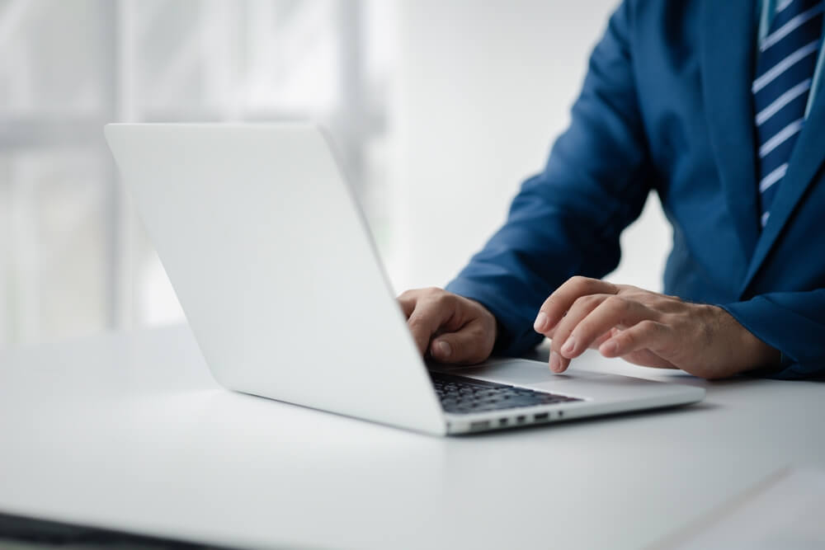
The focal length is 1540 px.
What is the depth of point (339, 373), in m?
1.00
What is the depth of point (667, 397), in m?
1.04
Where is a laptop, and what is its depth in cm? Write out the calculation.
Location: (319, 288)
Opposite edges: (105, 131), (686, 403)
Size in pixels = sqrt((686 - 105)**2 + (403 - 131)**2) = 642 px
Real size ~ 42.0 cm
Distance = focal length * real size / size in pixels = 1540 * 42.0 / 642 = 100.7 cm
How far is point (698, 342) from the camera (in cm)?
112.8
